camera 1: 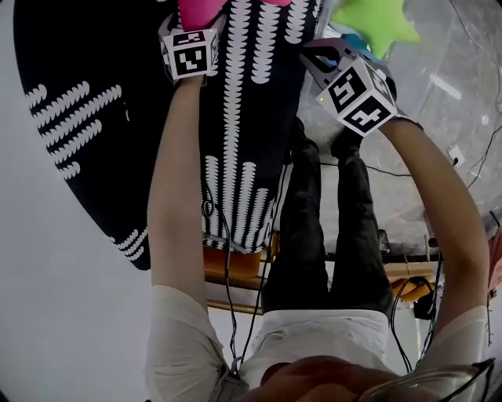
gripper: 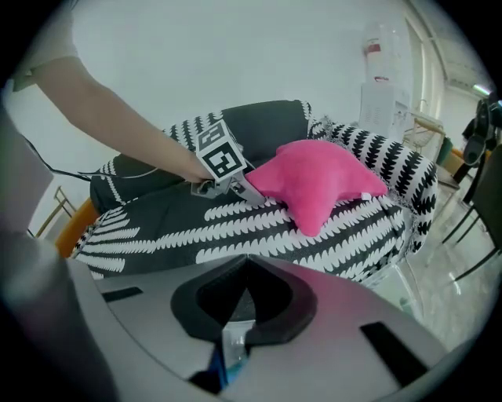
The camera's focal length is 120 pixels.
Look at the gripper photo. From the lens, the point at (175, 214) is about 37 cm away.
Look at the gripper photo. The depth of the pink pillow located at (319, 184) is 20 cm.
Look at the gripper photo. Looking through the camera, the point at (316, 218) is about 18 cm away.
